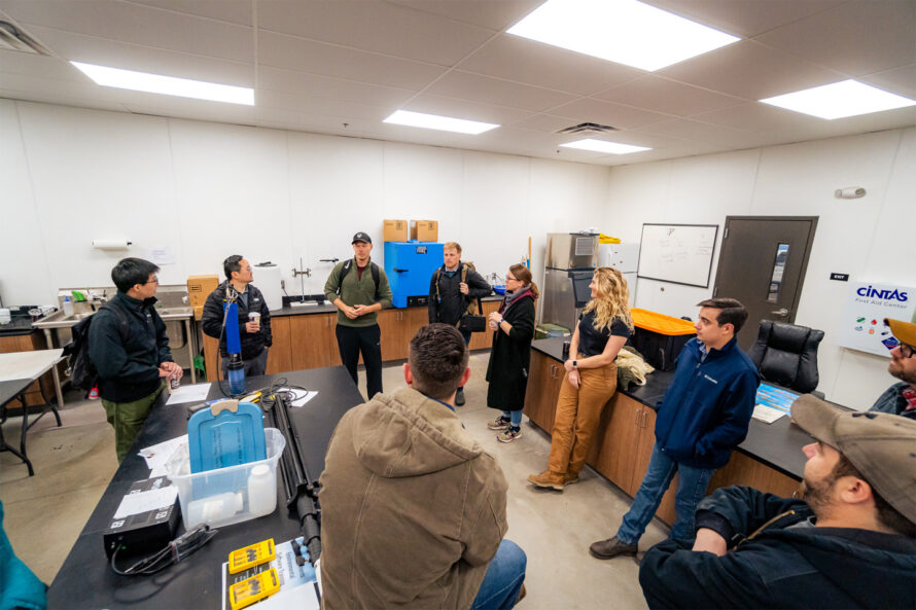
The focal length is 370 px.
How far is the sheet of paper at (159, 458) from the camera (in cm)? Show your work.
Edge pixels: (137, 454), (187, 436)
Physical size ≈ 23.4 cm
Size in the image = √((187 − 137)² + (454 − 436)²) = 53 px
Depth = focal length × physical size / size in the image = 370 × 23.4 / 53 = 163.4 cm
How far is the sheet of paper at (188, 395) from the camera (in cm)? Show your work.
Edge pixels: (165, 403), (211, 384)
Physical size ≈ 30.3 cm
Size in the image = √((211 − 165)² + (403 − 384)²) = 50 px
Depth = focal length × physical size / size in the image = 370 × 30.3 / 50 = 224.2 cm
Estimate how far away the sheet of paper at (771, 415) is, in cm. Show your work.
Edge pixels: (754, 406), (784, 415)
Physical size ≈ 18.8 cm
Size in the image = √((784 − 754)² + (415 − 406)²) = 31 px
Depth = focal length × physical size / size in the image = 370 × 18.8 / 31 = 224.4 cm
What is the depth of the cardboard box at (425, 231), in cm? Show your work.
Edge pixels: (409, 231), (438, 231)
Physical size ≈ 38.5 cm
Size in the image = 438 − 409 = 29 px
Depth = focal length × physical size / size in the image = 370 × 38.5 / 29 = 491.2 cm
